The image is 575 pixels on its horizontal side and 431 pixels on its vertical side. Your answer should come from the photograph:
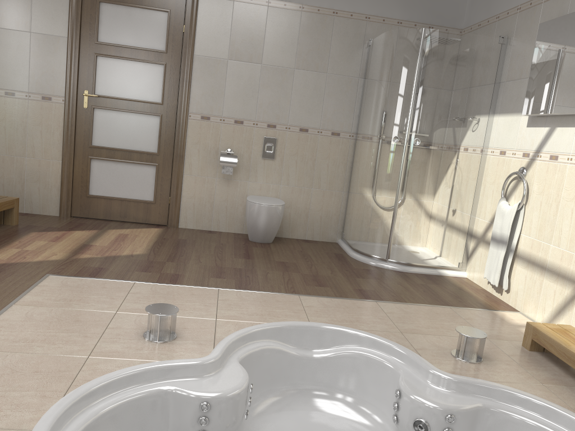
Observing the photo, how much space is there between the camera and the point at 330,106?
15.2ft

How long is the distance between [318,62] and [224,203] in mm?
1558

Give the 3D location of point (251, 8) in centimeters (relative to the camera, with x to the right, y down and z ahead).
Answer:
(-32, -183, 440)

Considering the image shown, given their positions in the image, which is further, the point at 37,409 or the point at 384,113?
the point at 384,113

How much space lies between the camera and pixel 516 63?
145 inches

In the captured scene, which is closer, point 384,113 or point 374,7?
point 384,113

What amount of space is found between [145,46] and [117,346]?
3.09 metres

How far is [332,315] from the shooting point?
283 centimetres

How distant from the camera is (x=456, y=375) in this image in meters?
2.21

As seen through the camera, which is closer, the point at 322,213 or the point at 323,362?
the point at 323,362

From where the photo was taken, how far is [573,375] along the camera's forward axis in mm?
2416

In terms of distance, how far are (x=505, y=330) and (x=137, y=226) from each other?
3.13 m

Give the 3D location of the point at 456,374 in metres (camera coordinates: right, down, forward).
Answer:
(0.77, 0.72, 2.27)

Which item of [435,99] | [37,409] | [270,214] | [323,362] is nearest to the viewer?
[37,409]

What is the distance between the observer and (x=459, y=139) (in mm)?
3915

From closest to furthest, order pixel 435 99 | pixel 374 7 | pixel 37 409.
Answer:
pixel 37 409, pixel 435 99, pixel 374 7

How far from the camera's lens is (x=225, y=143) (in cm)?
458

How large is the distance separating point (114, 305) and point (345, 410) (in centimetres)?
131

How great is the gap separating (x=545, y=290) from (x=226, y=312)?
1.98m

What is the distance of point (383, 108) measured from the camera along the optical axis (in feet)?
13.3

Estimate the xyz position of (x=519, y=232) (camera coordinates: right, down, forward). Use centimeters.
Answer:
(159, 11, 341)

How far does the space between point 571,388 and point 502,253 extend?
132 cm

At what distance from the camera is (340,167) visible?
186 inches
